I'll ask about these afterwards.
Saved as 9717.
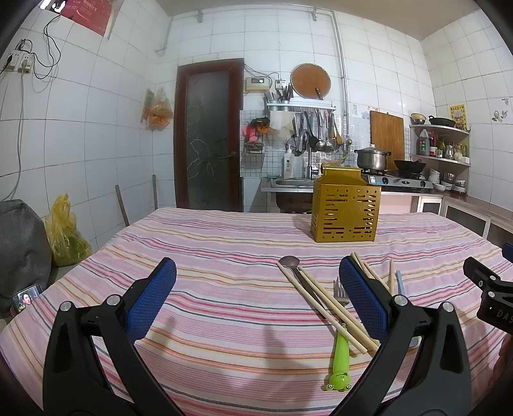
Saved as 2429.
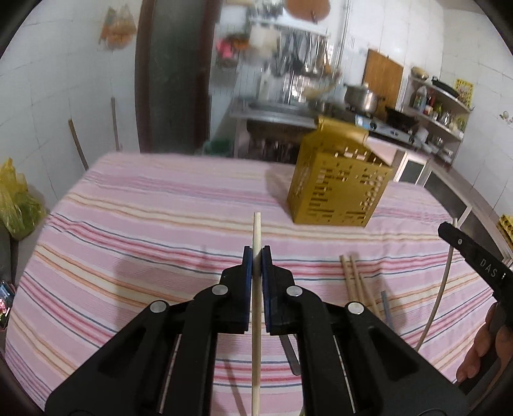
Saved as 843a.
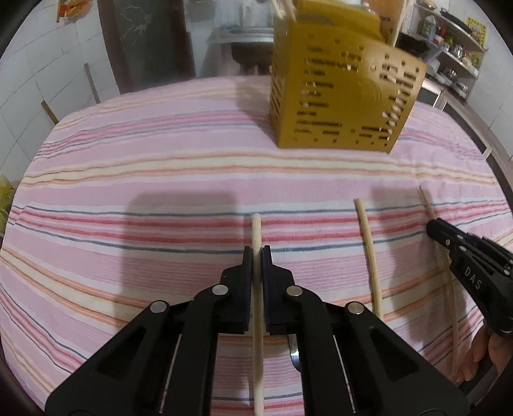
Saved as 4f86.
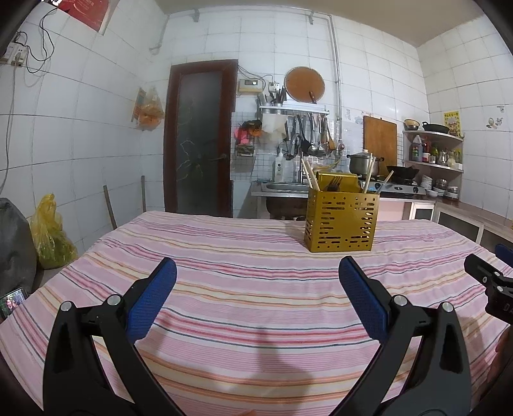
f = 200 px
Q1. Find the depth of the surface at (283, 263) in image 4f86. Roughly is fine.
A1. 346 mm

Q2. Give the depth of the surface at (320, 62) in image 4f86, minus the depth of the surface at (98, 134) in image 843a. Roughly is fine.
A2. 1251 mm

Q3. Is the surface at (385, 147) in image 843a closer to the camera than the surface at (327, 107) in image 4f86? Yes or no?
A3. yes

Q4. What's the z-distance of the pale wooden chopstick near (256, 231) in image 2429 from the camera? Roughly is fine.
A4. 133 mm

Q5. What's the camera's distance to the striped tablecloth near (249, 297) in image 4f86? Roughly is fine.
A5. 249 mm

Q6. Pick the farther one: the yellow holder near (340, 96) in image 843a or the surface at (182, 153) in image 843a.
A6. the surface at (182, 153) in image 843a

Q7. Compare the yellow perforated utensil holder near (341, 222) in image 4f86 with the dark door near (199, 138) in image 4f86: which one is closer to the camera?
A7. the yellow perforated utensil holder

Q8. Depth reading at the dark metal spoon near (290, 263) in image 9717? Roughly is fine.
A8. 330 mm

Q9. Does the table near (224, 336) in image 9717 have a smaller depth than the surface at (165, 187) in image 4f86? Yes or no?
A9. yes

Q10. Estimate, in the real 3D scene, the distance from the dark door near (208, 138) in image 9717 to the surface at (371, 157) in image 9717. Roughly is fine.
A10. 1375 mm

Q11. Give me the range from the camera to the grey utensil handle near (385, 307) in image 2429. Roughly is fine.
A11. 205 mm

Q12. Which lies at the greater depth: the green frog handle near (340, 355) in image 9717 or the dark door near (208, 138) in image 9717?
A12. the dark door

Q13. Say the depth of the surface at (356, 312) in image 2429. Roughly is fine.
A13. 59 mm

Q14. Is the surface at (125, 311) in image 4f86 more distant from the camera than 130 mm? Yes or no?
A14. no

